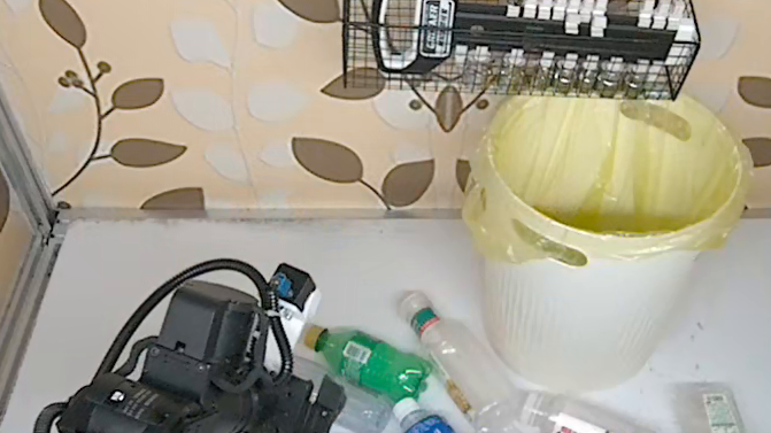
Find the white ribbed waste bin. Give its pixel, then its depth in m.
(585, 327), 0.929 m
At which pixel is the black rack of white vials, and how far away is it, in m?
(602, 41), 0.831 m
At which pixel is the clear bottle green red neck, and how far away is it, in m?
(459, 362), 1.026 m
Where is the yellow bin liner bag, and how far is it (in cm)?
(575, 180), 106.0 cm
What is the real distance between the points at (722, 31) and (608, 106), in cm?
18.5
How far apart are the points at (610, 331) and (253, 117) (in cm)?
54.5
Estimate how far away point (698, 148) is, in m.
0.934
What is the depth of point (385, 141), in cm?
115.5
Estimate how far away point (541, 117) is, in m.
0.977
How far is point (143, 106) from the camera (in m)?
1.123
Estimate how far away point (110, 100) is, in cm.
111.4
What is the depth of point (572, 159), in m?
1.032
